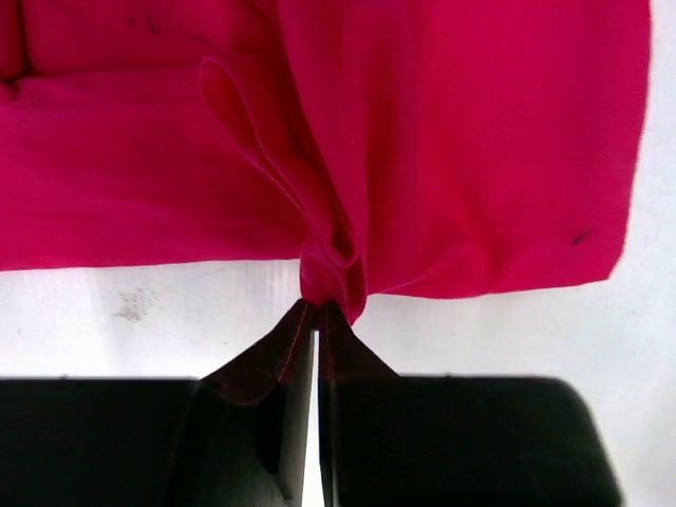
sensor-to-red t-shirt located at (445, 137) distance:
17.0 cm
measured depth of the point at (320, 133):
15.5 cm
the point at (527, 169) z distance from camera:
17.9 cm
the point at (393, 214) vs the point at (41, 374) farther:
the point at (41, 374)
the point at (200, 148) depth value:
16.7 cm
Euclidean distance the red t-shirt located at (445, 137) to the point at (320, 133):
5.3 cm
straight-line distance the point at (574, 183) to the point at (41, 374):
27.5 cm
